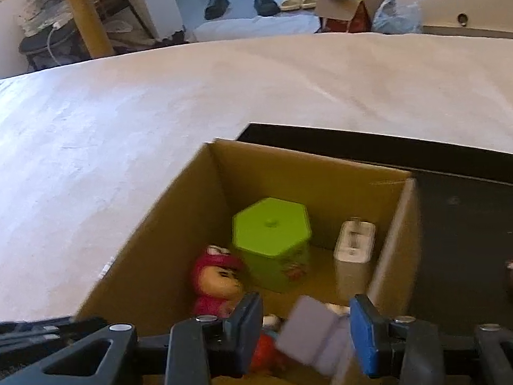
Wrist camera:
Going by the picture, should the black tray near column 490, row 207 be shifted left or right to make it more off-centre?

right

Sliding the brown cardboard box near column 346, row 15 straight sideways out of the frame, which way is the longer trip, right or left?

left

